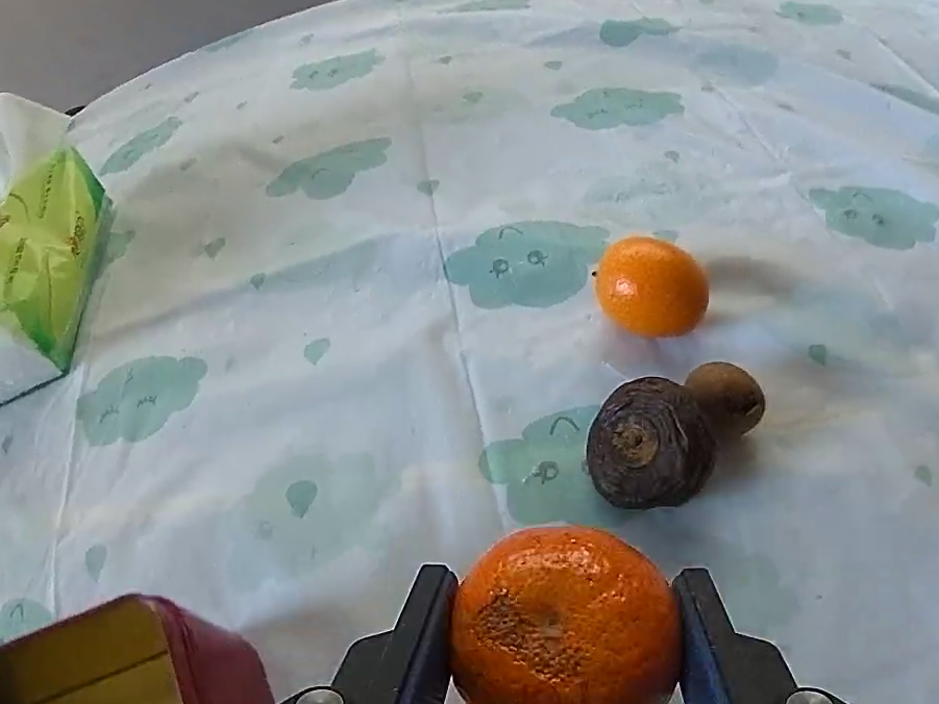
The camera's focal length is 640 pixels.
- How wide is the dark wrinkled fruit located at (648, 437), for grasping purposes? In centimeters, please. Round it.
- 4 cm
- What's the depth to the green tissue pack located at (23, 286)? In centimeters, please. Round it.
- 21 cm
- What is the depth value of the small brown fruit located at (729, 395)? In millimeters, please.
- 194 mm
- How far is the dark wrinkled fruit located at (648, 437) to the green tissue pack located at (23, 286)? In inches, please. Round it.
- 11 in
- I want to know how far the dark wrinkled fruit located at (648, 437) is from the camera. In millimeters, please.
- 186 mm
